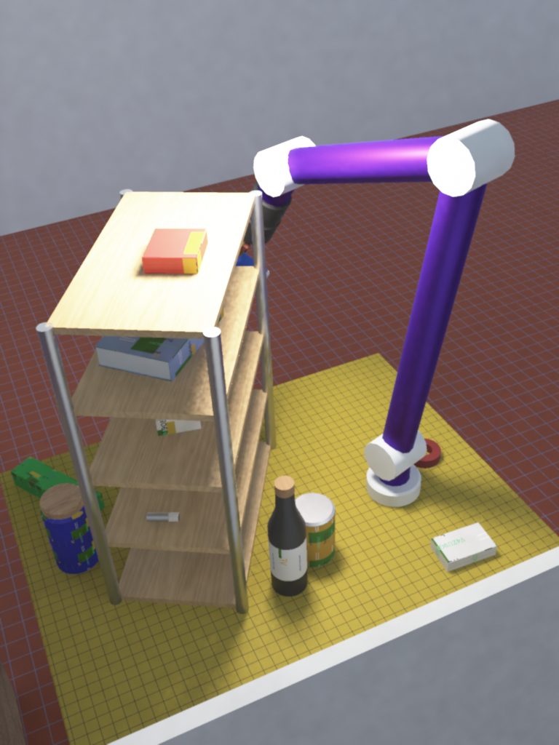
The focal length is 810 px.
- Taking the bottle at (287,541) as the closer one, how much farther is the surface at (528,215)?
a) 2.59 meters
b) 1.20 meters
- a
- Taking the surface at (323,522) as the closer one, how much farther is the surface at (260,453)?
a) 2.45 meters
b) 0.28 meters
c) 1.18 meters
d) 0.57 meters
- b
- Report the point-to-point distance between the jar at (68,528) and the bottle at (287,541).
a) 1.52 meters
b) 0.74 meters
c) 3.14 meters
d) 0.36 meters
- d
- Tell me how far into the scene the can at (318,527) sits, measured from the camera.
a) 4.20 meters
b) 1.30 meters
c) 2.34 meters
d) 7.54 meters
- b
- Depth estimate for the battery at (163,516), please.
a) 0.77 meters
b) 1.26 meters
- b
- Kindly provide the distance between the can at (318,527) and the surface at (260,453).
a) 0.20 meters
b) 0.31 meters
- b
